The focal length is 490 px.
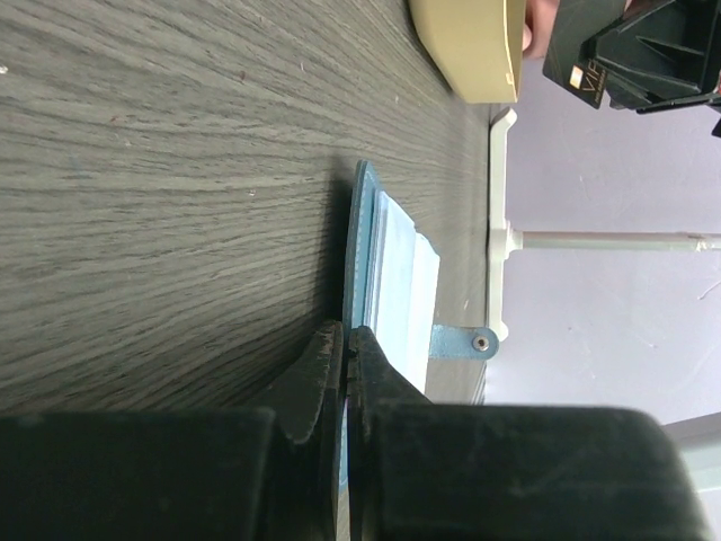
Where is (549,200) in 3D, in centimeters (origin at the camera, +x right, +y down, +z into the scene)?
(29.6, -11.1, 77.0)

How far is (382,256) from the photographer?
0.168 metres

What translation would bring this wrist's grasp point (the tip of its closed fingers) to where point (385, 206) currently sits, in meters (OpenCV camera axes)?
(0.014, -0.041, 0.021)

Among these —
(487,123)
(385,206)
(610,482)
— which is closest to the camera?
(610,482)

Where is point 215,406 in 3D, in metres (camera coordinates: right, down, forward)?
(-0.032, 0.030, 0.105)

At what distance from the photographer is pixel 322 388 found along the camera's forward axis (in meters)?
0.090

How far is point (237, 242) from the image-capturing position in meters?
0.109

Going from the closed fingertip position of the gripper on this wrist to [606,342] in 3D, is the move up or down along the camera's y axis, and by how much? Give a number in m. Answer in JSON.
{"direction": "down", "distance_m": 0.093}

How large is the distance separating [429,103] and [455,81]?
0.070 feet

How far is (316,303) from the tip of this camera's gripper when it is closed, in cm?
1.2

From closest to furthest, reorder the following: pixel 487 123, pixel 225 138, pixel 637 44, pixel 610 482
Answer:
1. pixel 610 482
2. pixel 225 138
3. pixel 637 44
4. pixel 487 123

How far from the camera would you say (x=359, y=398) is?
0.086 meters

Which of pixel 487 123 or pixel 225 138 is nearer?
pixel 225 138

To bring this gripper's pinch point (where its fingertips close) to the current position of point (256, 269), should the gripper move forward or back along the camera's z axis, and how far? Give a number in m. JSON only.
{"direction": "back", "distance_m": 0.032}

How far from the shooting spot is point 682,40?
310 millimetres

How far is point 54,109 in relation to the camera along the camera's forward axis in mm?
65

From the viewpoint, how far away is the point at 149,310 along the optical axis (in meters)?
0.085

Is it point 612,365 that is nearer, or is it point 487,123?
point 487,123

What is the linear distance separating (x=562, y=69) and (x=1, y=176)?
0.315m

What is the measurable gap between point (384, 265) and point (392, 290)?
0.65 inches

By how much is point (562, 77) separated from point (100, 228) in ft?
0.993

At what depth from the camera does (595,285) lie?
0.760 metres

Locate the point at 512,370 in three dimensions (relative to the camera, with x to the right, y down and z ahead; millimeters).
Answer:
(255, 168, 824)

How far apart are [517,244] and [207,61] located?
0.645 meters

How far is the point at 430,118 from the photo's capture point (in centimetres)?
28.8

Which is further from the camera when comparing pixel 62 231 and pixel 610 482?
pixel 62 231

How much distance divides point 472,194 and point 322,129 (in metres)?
0.387
